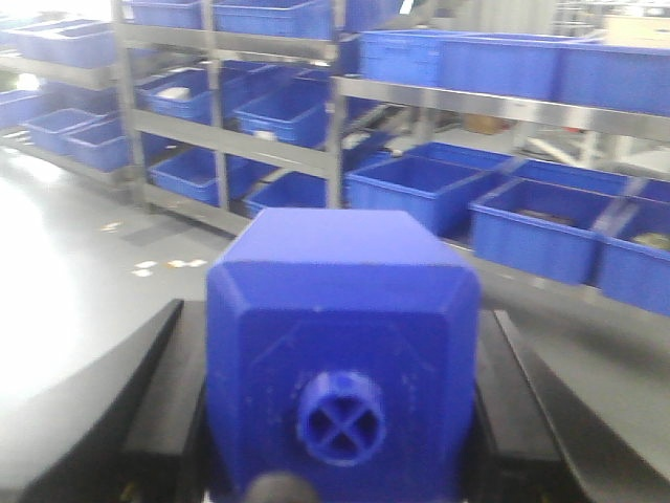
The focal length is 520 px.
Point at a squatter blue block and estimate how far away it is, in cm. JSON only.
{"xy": [340, 294], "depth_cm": 8.0}
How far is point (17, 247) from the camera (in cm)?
235.3
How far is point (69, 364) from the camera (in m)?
1.674
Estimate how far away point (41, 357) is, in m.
1.693
